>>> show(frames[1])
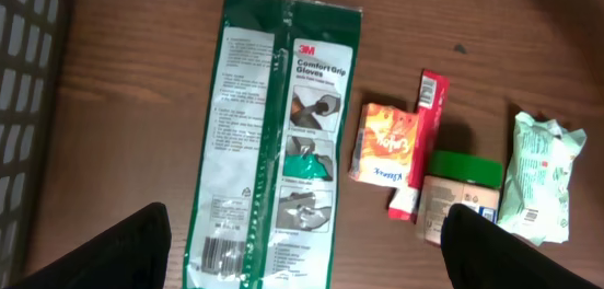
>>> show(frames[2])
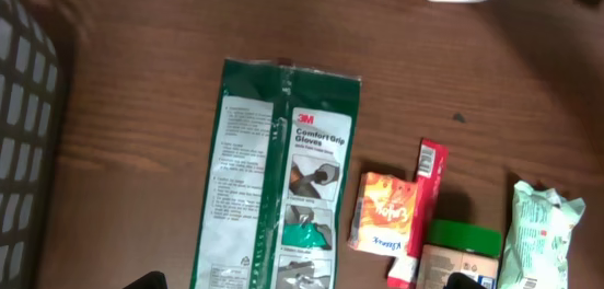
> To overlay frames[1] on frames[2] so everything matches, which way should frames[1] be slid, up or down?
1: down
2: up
1
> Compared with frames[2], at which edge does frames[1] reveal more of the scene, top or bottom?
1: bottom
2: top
1
